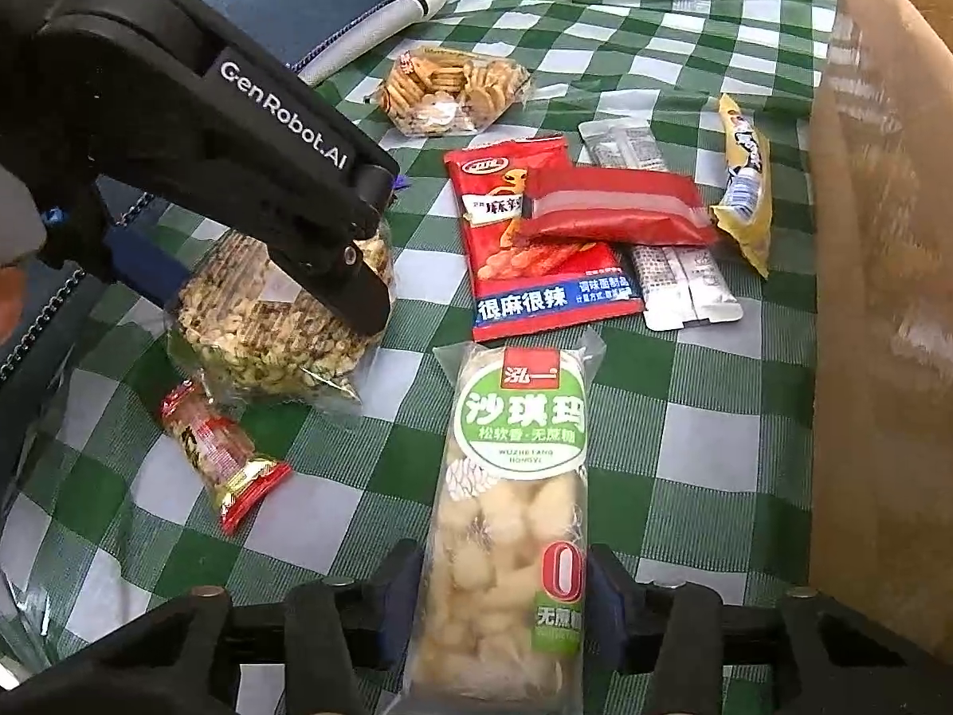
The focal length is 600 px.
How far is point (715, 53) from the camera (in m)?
0.37
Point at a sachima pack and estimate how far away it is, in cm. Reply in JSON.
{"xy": [507, 520], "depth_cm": 13.7}
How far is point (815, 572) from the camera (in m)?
0.16
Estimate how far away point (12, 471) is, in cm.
20.0
